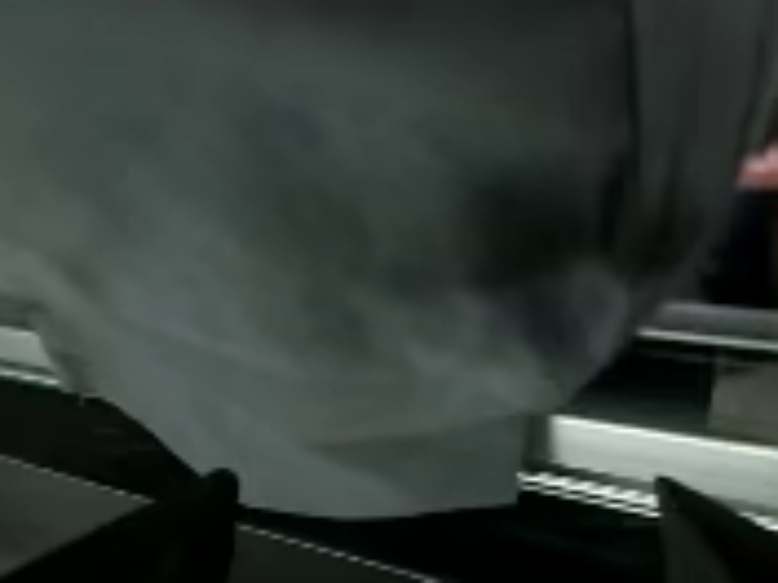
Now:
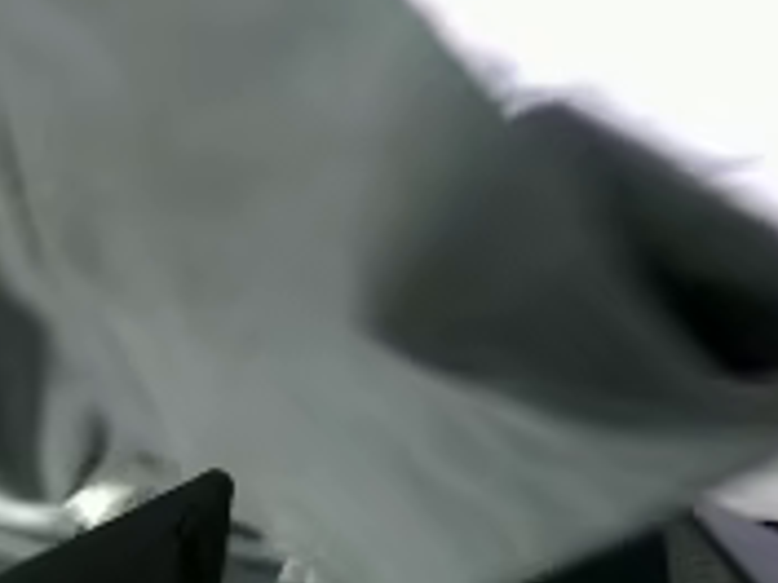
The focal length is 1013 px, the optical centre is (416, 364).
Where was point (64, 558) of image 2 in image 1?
on the gripper
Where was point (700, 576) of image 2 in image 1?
on the gripper
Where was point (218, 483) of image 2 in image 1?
on the gripper
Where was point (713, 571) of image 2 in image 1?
on the gripper
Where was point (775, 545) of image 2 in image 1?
on the gripper
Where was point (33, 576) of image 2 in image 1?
on the gripper
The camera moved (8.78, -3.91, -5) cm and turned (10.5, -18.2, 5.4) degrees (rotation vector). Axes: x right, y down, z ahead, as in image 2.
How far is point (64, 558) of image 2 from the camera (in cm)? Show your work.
In image 1: it moves with the camera, so can't triangulate
Depth ≈ 12.6 cm
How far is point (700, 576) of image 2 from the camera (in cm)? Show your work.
In image 1: it moves with the camera, so can't triangulate
Depth ≈ 14.8 cm
